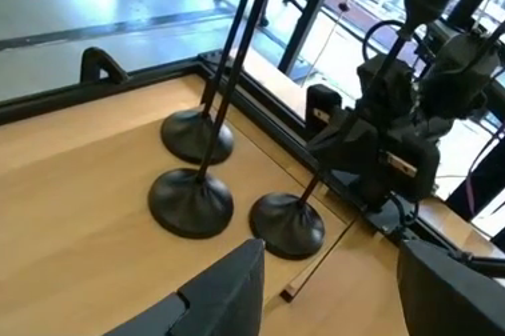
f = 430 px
forward distance from the gripper tips along the gripper's pointing direction to the holders at pixel <191, 202>	21.3 cm
L/R of the holders at pixel <191, 202> w.r.t. gripper	Left
